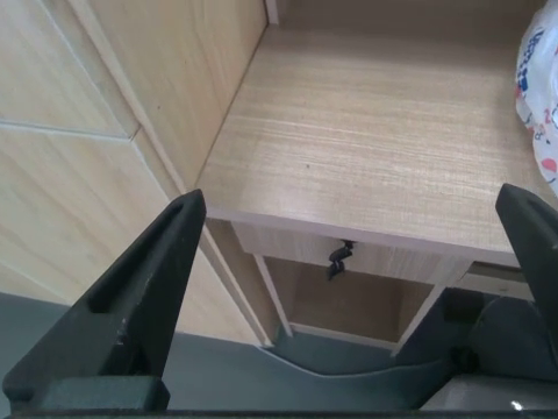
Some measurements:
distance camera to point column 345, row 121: 43.2 cm
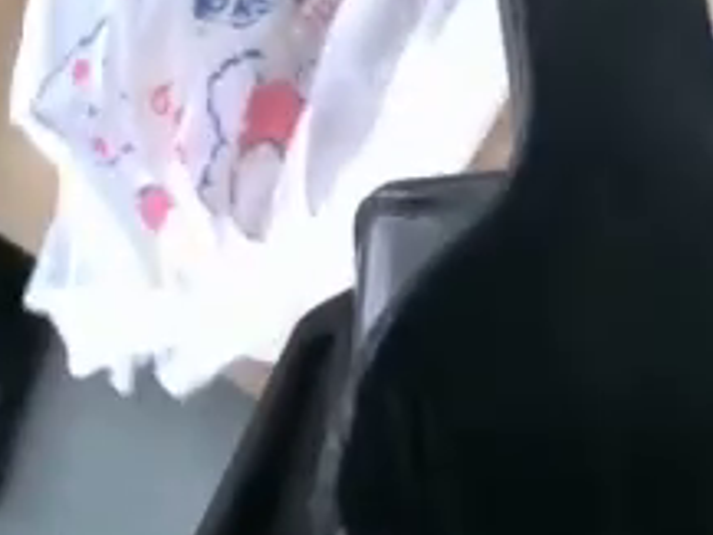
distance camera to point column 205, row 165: 56.6 cm
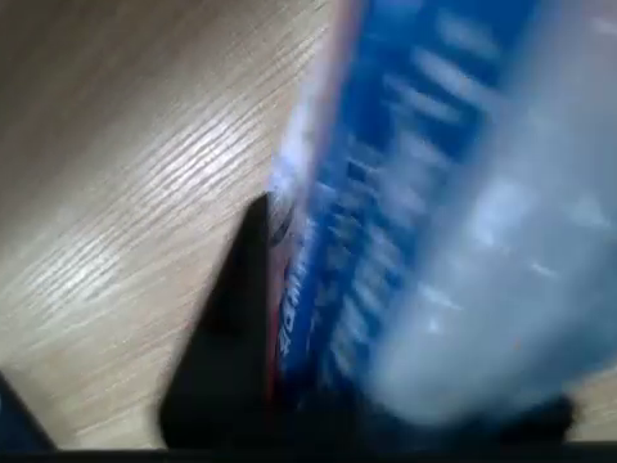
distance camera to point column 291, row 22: 17.1 cm
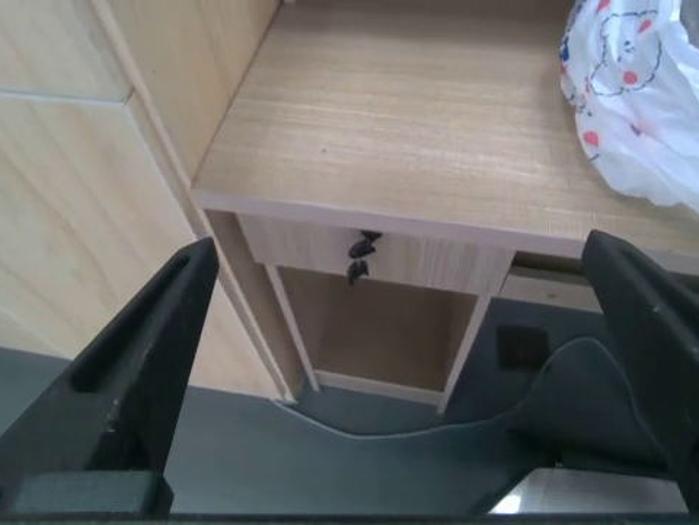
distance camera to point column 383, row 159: 44.1 cm
